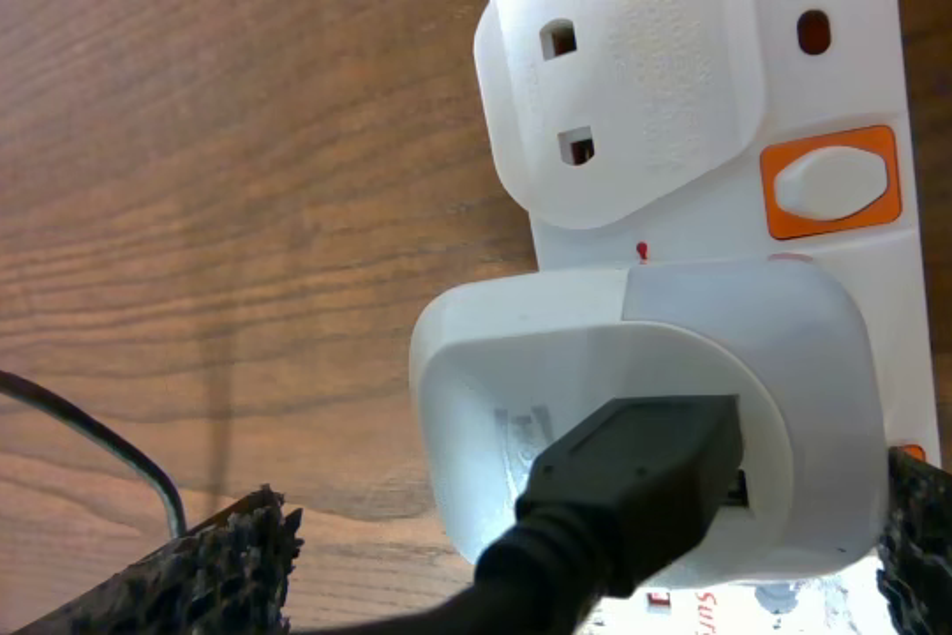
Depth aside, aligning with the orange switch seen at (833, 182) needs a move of 0.044 m to the right and 0.053 m up.
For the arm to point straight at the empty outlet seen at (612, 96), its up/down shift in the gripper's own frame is 0.065 m up.
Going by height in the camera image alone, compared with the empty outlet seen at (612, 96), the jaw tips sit lower.
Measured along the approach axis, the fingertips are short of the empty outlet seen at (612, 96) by 0.030 m.
